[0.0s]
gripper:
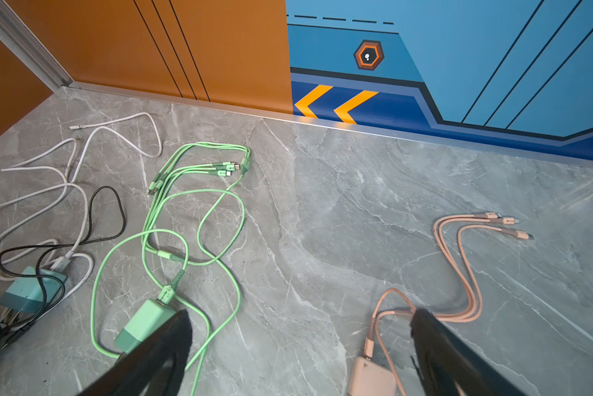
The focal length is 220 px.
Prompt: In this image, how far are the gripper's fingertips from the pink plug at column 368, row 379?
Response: About 7.1 in

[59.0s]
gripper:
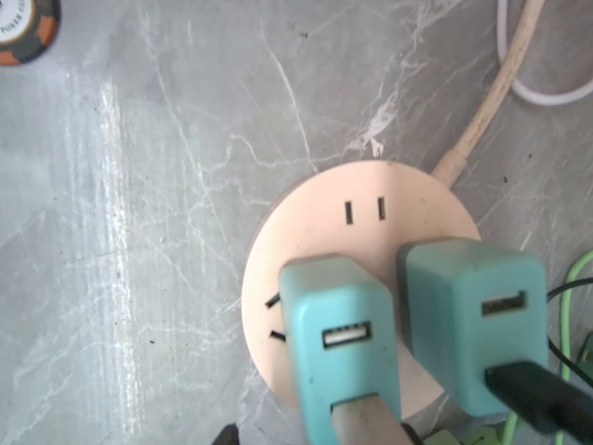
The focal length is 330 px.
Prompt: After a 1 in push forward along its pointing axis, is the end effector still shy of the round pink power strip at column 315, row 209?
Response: Yep

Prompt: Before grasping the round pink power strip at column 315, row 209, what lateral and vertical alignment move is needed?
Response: Left by 0.1 in, up by 2.0 in

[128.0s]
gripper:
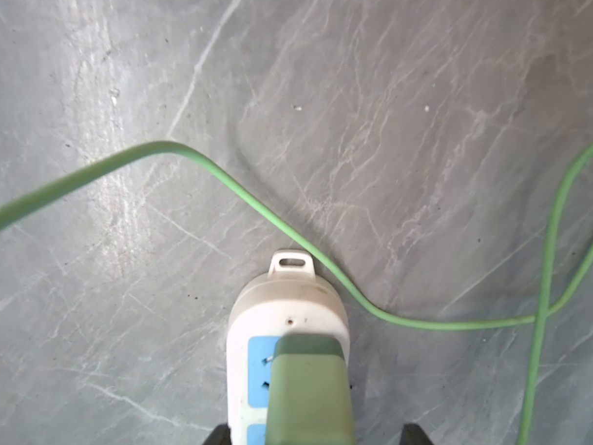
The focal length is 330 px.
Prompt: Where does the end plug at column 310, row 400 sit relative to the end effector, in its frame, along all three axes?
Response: Left by 0.1 in, up by 0.1 in, forward by 0.5 in

